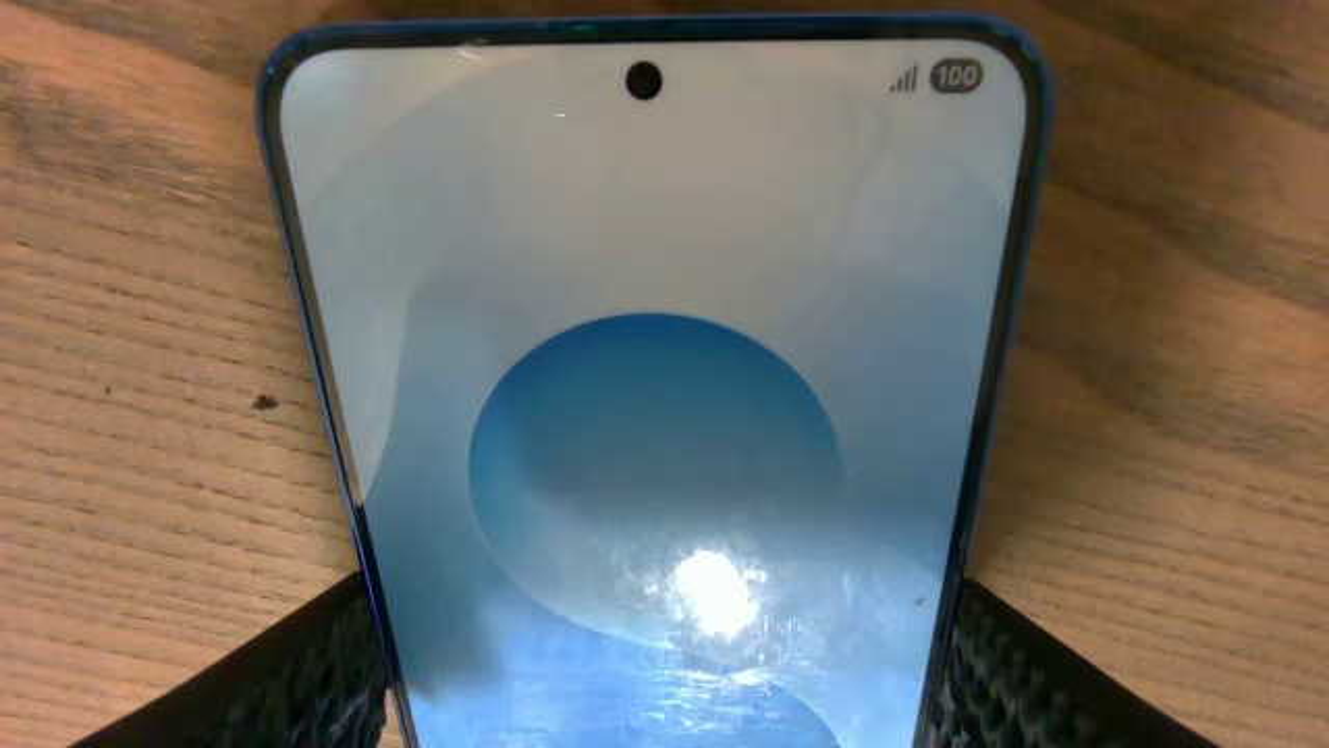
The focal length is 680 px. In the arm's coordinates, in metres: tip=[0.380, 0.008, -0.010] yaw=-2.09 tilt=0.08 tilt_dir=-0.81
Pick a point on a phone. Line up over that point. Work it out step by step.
Phone: at (657, 227)
Where the gripper would land: (662, 613)
Error right in the picture ≈ -0.002 m
Error up in the picture ≈ 0.055 m
Picture right, in the arm's axes = (cos(yaw), sin(yaw)) = (cos(-2.09), sin(-2.09)) = (-0.496, -0.868)
Picture up, in the arm's axes = (-sin(yaw), cos(yaw)) = (0.868, -0.496)
Move = error right × picture right + error up × picture up = -0.002 × (-0.496, -0.868) + 0.055 × (0.868, -0.496) = (0.049, -0.026) m
New position = tip + move = (0.380, 0.008) + (0.049, -0.026) = (0.429, -0.018) m
Length of the move = √(0.049² + (-0.026)²) = 0.055 m
Lined up already (within 0.02 m)? 0.055 ≥ 0.02, so no
